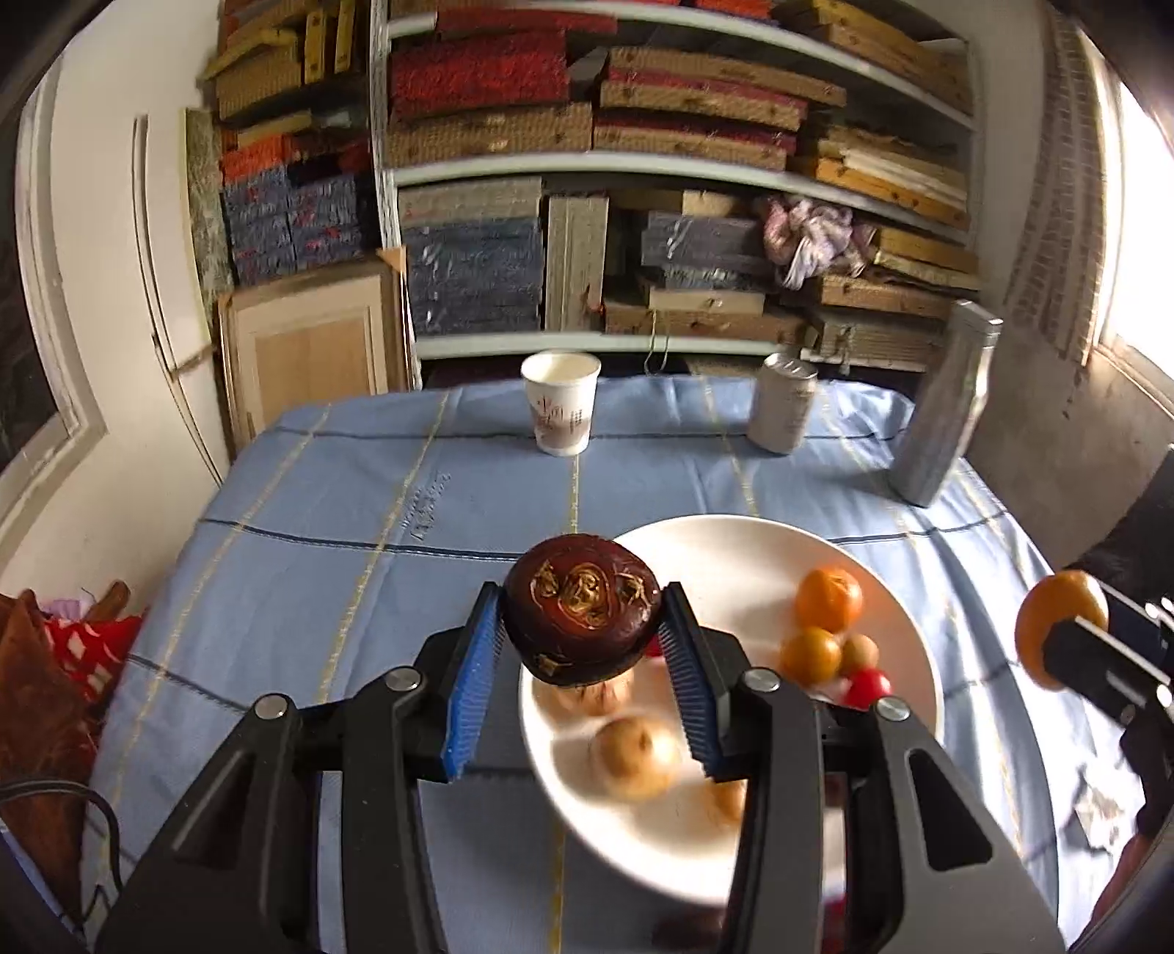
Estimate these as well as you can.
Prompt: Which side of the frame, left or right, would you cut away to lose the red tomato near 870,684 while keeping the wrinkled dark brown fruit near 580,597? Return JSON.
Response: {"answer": "right"}

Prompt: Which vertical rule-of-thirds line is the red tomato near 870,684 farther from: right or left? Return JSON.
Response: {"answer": "left"}

